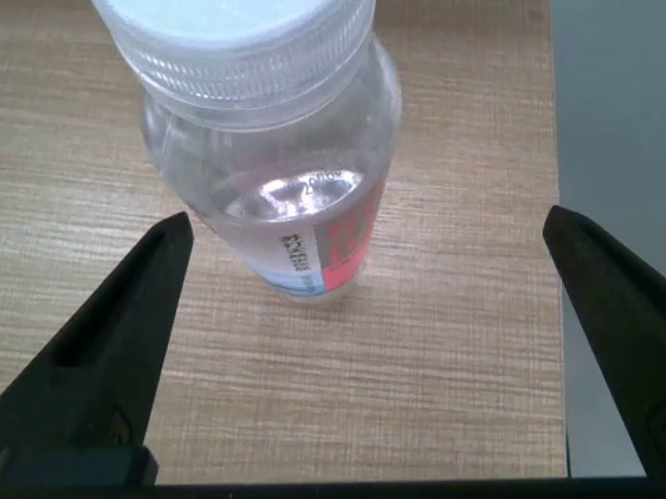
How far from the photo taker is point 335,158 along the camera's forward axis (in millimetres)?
86

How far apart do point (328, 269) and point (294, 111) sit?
84 millimetres

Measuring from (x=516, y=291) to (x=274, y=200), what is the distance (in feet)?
0.635

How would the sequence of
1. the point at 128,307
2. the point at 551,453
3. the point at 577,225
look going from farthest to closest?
the point at 551,453, the point at 577,225, the point at 128,307

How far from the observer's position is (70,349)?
7.7 centimetres

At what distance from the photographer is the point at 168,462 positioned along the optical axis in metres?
0.227

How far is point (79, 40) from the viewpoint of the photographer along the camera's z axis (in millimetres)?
292

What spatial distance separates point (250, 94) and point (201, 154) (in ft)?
0.067

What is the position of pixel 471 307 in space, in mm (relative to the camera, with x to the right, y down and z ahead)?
(74, 31, 244)

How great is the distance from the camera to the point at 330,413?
0.232 meters

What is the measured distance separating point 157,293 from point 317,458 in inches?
6.42

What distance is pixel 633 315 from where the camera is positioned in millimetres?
85

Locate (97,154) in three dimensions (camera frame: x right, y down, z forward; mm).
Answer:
(-141, -57, 272)

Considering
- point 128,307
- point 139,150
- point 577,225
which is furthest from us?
point 139,150

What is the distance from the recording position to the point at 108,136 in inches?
10.80

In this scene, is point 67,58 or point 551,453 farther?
point 67,58

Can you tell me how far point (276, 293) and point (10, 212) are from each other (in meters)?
0.164

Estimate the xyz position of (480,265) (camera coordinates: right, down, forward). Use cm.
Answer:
(8.1, 0.8, 25.0)

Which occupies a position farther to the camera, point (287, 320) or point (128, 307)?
point (287, 320)

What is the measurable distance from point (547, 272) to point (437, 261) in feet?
0.194

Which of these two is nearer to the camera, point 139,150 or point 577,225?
point 577,225

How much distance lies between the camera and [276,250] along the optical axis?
11.5 cm

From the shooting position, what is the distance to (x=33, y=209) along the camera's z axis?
26.3 centimetres
